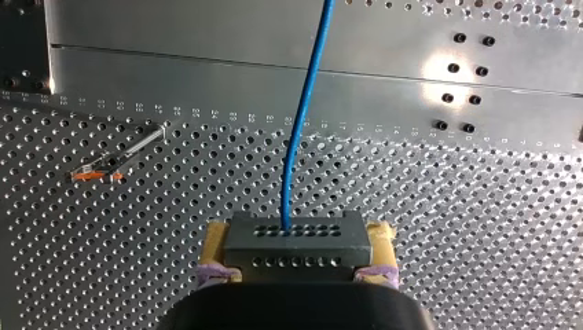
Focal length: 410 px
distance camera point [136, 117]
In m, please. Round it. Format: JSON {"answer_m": 0.45}
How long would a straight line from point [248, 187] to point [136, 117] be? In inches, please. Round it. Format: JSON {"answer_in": 6}
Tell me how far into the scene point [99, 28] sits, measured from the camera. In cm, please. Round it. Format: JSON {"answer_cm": 42}
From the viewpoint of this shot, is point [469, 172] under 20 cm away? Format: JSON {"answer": false}
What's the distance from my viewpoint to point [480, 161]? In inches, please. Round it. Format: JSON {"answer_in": 18}
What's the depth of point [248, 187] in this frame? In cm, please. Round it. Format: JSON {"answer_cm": 47}
